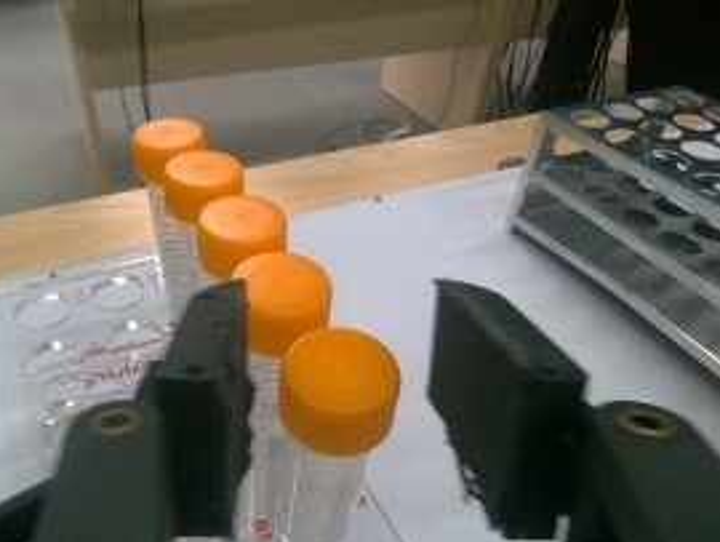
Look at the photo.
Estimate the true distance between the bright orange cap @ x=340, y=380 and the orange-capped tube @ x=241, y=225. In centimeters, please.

5.4 cm

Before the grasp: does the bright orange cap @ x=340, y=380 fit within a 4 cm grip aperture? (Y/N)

Y

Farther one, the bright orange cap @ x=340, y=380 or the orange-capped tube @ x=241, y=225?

the orange-capped tube

